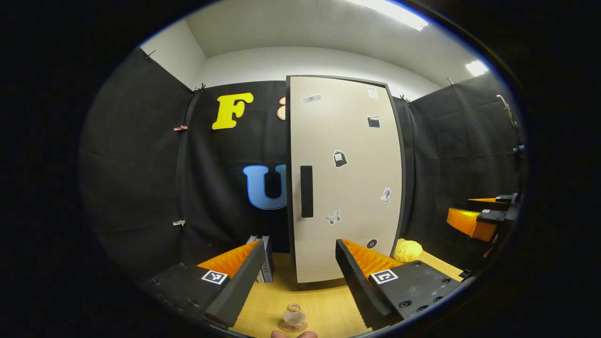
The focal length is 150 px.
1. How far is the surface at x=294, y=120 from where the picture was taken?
I'd say 404 millimetres.
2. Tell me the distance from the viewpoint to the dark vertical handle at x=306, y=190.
Depth: 391 millimetres.
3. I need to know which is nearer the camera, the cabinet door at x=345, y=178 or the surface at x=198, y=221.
That would be the cabinet door at x=345, y=178.
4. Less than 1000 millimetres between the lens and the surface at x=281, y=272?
Yes.
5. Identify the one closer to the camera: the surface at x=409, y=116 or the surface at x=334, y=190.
The surface at x=334, y=190 is closest.
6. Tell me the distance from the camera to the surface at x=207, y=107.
839 millimetres or so.
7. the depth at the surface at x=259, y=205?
Somewhere near 847 millimetres.
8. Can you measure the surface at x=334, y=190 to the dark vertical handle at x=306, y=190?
Best guess: 77 millimetres.
